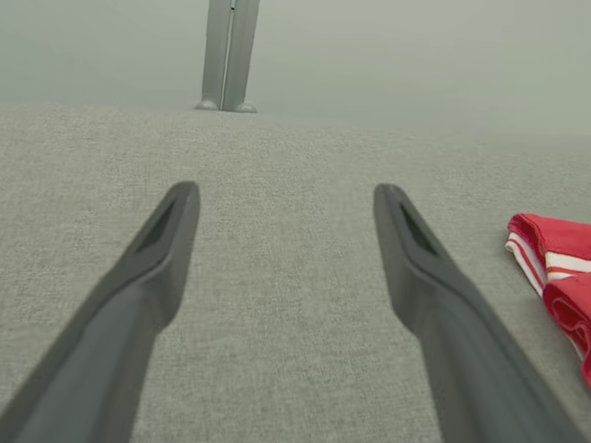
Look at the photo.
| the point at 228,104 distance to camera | 718 millimetres. |
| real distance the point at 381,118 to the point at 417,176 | 476 millimetres. |
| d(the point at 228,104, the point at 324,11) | 215 millimetres. |
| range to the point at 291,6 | 637 millimetres. |
